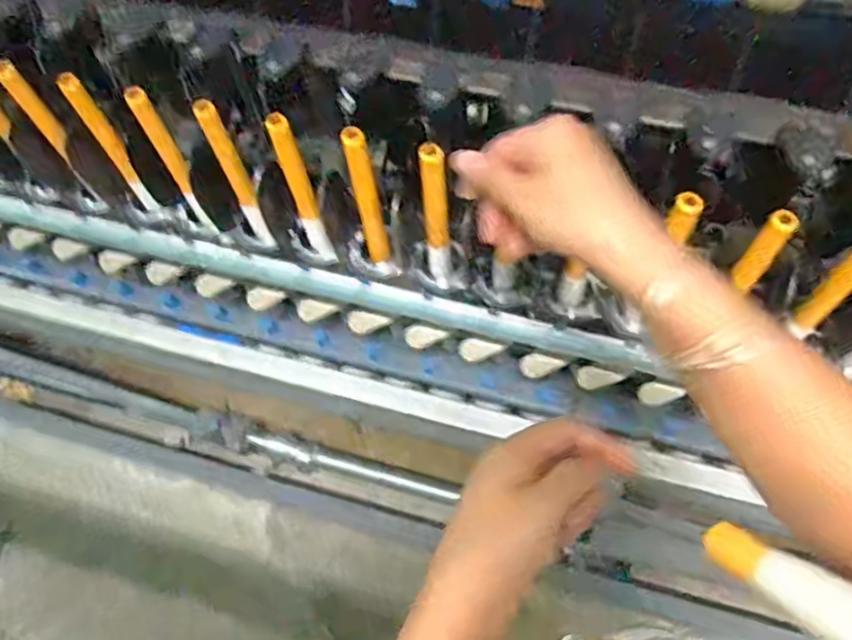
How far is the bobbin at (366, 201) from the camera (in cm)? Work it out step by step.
Edge pixels: (346, 126), (382, 276)
Actual span ≈ 14.9 cm
Apparent span = sqrt((382 - 346)^2 + (276 - 126)^2) = 154 px
Focal length ≈ 680 px
Depth = focal length * actual span / apparent span = 680 * 14.9 / 154 = 65.8 cm
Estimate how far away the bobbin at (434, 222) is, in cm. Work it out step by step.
Edge pixels: (431, 142), (438, 284)
Actual span ≈ 13.6 cm
Apparent span = sqrt((438 - 431)^2 + (284 - 142)^2) = 142 px
Depth = focal length * actual span / apparent span = 680 * 13.6 / 142 = 65.1 cm
